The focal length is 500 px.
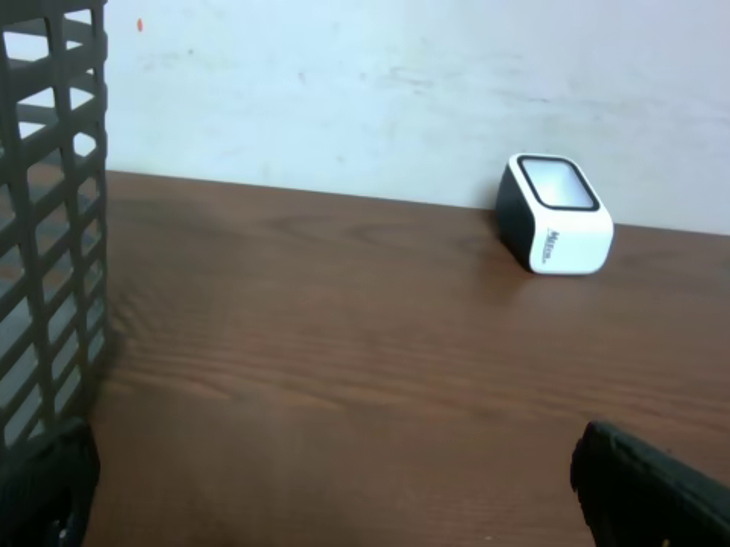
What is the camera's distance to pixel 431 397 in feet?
1.137

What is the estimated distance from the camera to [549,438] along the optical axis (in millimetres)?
331

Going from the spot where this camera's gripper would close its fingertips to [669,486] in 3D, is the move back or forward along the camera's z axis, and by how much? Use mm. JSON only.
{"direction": "back", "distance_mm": 24}

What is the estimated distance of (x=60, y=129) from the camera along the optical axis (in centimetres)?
18.6

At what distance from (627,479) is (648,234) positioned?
66.1cm

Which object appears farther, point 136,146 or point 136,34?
point 136,146

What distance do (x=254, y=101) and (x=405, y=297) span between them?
0.963 ft

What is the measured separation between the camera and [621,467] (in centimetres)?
8.0

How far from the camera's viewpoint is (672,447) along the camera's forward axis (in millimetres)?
342

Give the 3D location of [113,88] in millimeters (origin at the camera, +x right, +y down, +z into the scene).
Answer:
(-287, -210, 542)

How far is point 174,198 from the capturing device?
0.550 meters

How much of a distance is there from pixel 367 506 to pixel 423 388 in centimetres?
10.4

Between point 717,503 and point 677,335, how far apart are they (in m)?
0.457

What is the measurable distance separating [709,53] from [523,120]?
0.204 m

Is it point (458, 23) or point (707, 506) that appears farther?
point (458, 23)

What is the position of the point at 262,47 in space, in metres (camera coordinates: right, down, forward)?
(-0.112, -0.246, 0.529)

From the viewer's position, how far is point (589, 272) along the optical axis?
520mm

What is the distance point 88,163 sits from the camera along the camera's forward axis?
218 mm

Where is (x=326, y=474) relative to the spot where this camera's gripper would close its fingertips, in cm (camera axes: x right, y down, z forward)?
(-1.6, 8.2, 18.6)

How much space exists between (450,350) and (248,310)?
0.540ft

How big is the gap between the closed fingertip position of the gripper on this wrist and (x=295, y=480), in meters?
0.200

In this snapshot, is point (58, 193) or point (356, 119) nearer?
point (58, 193)

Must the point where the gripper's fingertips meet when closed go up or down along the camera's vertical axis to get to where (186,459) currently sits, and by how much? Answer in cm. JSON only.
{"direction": "down", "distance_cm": 7.2}

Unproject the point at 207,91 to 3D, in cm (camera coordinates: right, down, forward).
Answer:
(-17.9, -20.6, 54.9)

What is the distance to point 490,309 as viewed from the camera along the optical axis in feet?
1.477

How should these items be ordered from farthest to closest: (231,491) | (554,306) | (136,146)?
1. (136,146)
2. (554,306)
3. (231,491)

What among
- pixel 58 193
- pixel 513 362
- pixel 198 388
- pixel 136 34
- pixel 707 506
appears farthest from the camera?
pixel 136 34
